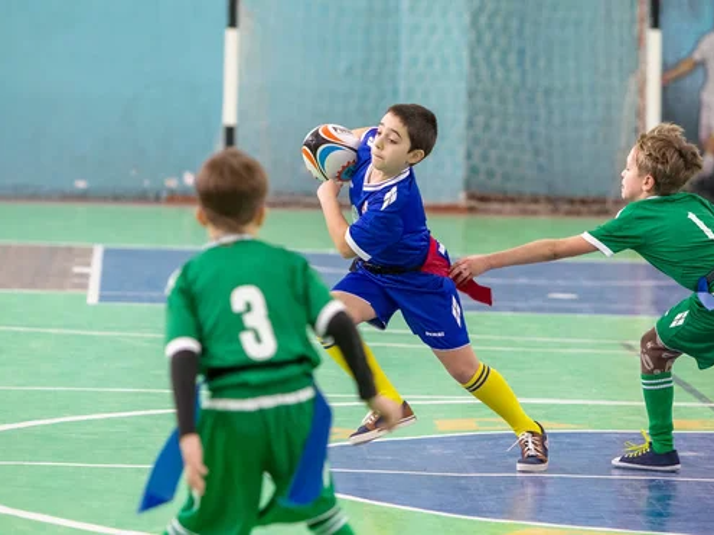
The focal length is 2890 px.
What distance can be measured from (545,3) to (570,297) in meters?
14.3

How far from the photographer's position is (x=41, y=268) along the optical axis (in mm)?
24176

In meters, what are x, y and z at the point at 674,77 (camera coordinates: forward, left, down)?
(37.02, -4.06, -2.44)

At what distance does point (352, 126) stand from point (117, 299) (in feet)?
49.9

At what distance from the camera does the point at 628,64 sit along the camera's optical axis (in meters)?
36.6

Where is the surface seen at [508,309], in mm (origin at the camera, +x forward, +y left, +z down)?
(21513, -1127, 311)

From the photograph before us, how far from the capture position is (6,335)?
18.1 metres

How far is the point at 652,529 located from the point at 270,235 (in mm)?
19451

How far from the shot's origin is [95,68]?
119ft

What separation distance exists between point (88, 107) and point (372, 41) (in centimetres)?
368

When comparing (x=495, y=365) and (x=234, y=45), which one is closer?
(x=495, y=365)

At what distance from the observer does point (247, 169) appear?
7527mm

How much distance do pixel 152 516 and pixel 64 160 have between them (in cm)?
2641

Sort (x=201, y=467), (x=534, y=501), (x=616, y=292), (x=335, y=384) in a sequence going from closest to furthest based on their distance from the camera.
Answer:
(x=201, y=467), (x=534, y=501), (x=335, y=384), (x=616, y=292)

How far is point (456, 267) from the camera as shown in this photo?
1148 centimetres

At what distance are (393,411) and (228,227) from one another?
2.14ft

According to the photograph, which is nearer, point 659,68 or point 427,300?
point 427,300

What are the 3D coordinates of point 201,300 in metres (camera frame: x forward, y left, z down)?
(7.44, 0.40, 0.09)

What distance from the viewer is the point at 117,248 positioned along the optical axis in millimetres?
26899

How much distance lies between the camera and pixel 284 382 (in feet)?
24.6

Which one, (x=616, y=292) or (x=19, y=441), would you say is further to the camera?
(x=616, y=292)

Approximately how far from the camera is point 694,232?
11.4 m

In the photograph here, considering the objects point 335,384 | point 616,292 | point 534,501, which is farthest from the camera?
point 616,292
